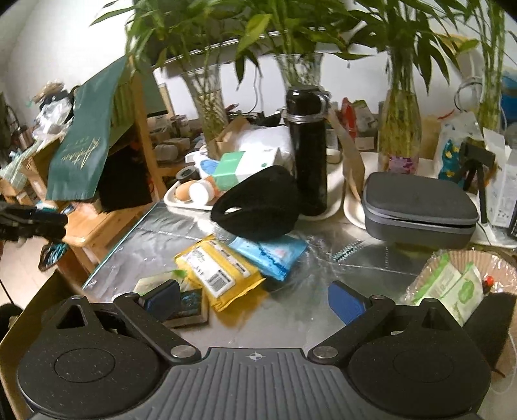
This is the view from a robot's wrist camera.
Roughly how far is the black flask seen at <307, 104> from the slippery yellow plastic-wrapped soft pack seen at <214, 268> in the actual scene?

The segment joining the black flask seen at <307, 104> and the slippery yellow plastic-wrapped soft pack seen at <214, 268> has a length of 28.7 centimeters.

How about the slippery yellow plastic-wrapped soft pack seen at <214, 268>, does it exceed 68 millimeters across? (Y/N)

Y.

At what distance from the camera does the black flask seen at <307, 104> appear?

The black flask seen at <307, 104> lies at roughly 33.0 centimeters from the camera.

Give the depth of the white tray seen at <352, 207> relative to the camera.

Measured from the camera, the white tray seen at <352, 207> is 45.2 centimeters away.

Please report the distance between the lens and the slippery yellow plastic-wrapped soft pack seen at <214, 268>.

In this image, the depth of the slippery yellow plastic-wrapped soft pack seen at <214, 268> is roughly 35.6 centimeters.

